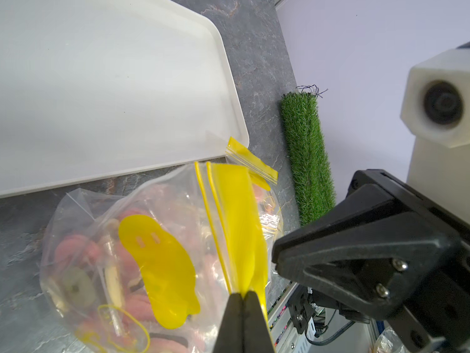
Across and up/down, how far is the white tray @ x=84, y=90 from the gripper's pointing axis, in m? left by 0.163 m; up by 0.071 m
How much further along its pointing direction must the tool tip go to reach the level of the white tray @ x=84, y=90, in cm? roughly 17.9 cm
